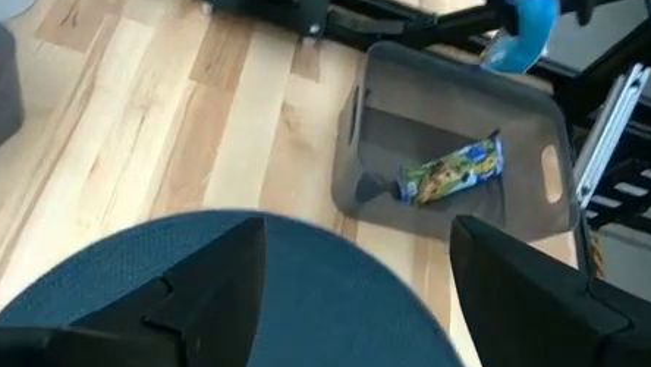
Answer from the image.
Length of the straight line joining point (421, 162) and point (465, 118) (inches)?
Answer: A string stretched from point (421, 162) to point (465, 118) would measure 2.7 inches.
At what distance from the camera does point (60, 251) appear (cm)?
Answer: From the viewpoint of this photo, point (60, 251) is 33.5 centimeters away.
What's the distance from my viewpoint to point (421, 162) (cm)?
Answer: Along the camera's viewing axis, point (421, 162) is 46.9 centimeters out.
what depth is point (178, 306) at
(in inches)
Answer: Along the camera's viewing axis, point (178, 306) is 2.6 inches out.
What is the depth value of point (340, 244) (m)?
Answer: Looking through the camera, point (340, 244) is about 0.405 meters away.
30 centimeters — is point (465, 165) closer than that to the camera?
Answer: no
